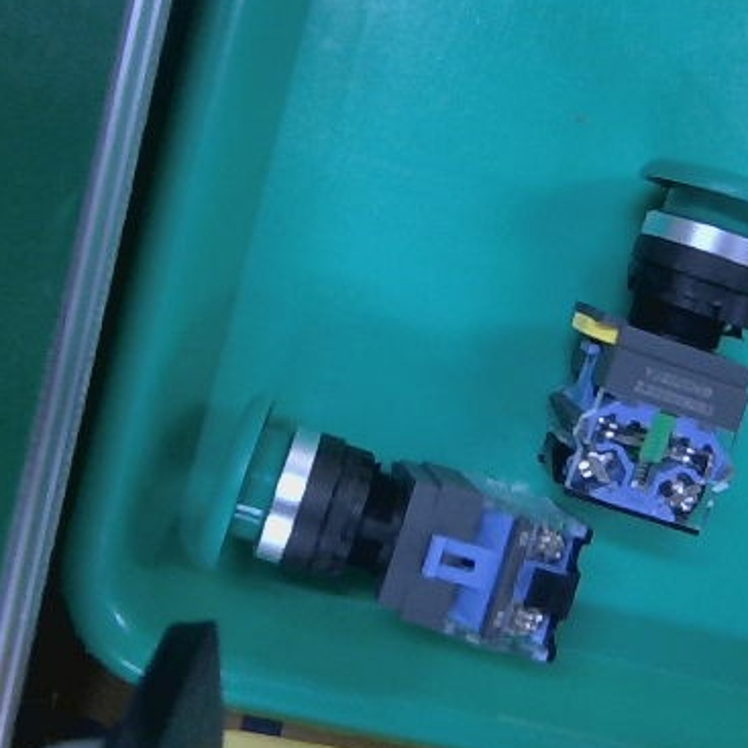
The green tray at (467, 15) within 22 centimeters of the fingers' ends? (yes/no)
Yes

